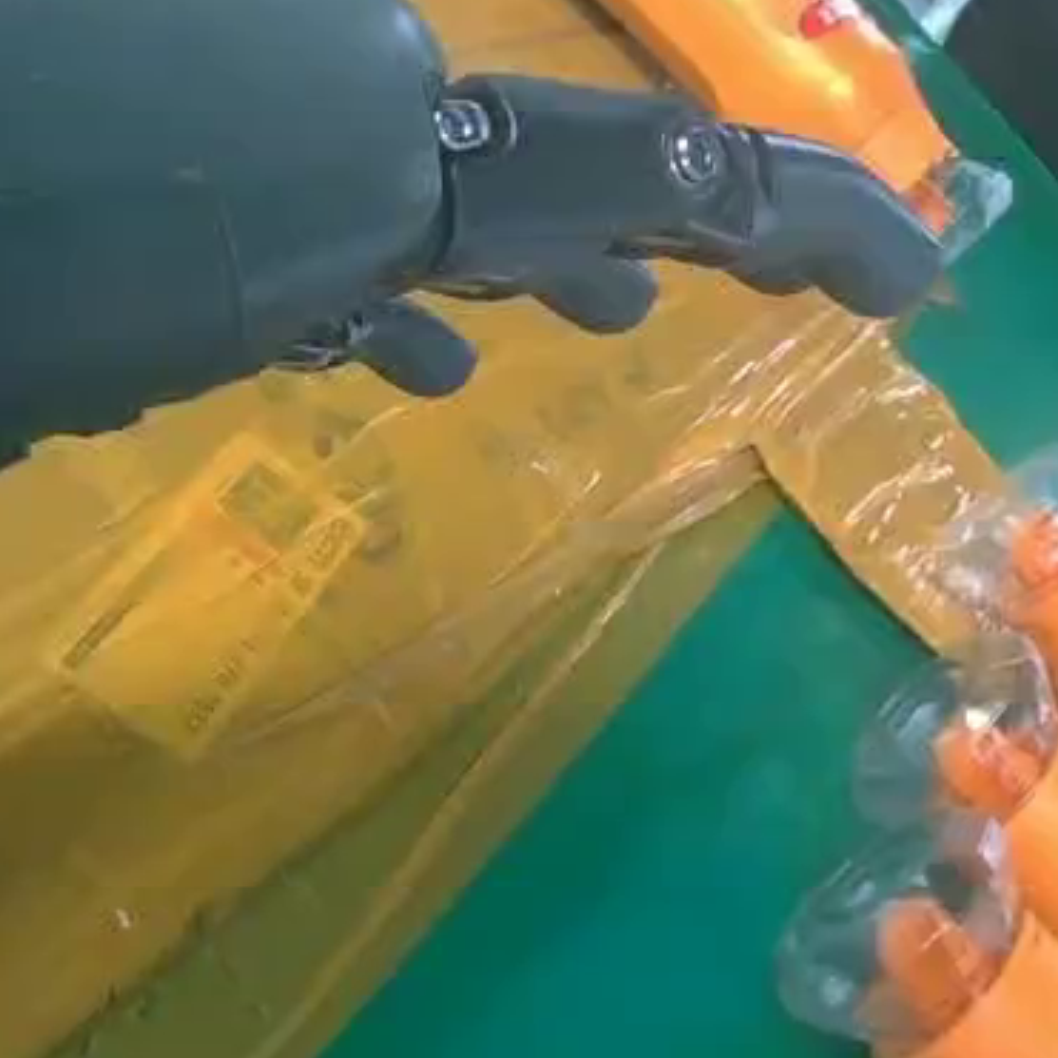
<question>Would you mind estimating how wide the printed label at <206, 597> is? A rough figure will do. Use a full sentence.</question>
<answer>The printed label at <206, 597> is approximately 3 cm in width.</answer>
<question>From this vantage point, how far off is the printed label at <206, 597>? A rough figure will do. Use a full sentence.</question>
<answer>From where the picture was taken, the printed label at <206, 597> is about 25 cm away.</answer>
